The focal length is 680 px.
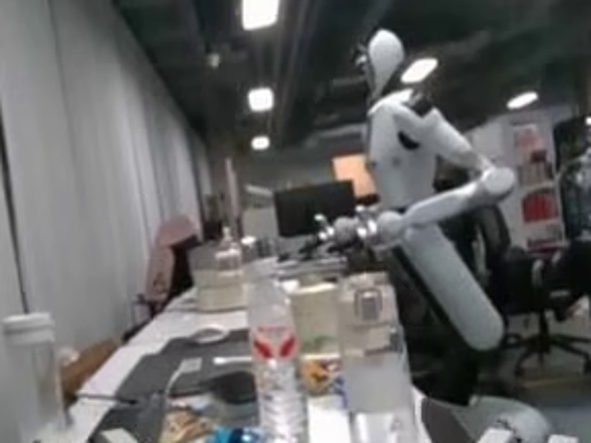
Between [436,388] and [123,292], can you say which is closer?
[436,388]

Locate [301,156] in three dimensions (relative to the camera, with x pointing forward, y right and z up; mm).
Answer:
(7091, 50, 674)

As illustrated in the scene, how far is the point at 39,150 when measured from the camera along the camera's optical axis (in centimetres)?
355.7

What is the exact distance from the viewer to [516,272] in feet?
12.556

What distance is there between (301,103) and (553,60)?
280.3 centimetres

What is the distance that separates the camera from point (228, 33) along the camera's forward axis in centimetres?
717.8

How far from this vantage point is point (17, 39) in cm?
350.9

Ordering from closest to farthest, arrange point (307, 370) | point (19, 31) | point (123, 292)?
point (307, 370) < point (19, 31) < point (123, 292)

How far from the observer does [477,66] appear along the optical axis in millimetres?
7720

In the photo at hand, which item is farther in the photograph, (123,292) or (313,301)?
(123,292)

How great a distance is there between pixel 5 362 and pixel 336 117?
5.198 m

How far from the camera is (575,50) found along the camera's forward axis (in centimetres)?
763.1

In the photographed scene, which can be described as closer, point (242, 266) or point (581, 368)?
point (242, 266)

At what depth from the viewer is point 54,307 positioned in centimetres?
333.3

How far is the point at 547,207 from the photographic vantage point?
5.259 metres

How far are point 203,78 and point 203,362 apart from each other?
21.400 ft

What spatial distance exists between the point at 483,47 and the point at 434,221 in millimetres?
6216

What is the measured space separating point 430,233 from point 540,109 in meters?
5.939

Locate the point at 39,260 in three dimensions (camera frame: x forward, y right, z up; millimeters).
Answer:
(3257, -1269, -192)

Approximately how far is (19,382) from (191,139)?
7014 mm

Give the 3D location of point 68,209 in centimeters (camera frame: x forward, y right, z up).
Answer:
(385.5, -132.5, 7.1)

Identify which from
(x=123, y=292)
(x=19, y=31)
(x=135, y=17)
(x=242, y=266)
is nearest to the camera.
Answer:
(x=242, y=266)

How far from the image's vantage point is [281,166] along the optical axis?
282.50 inches
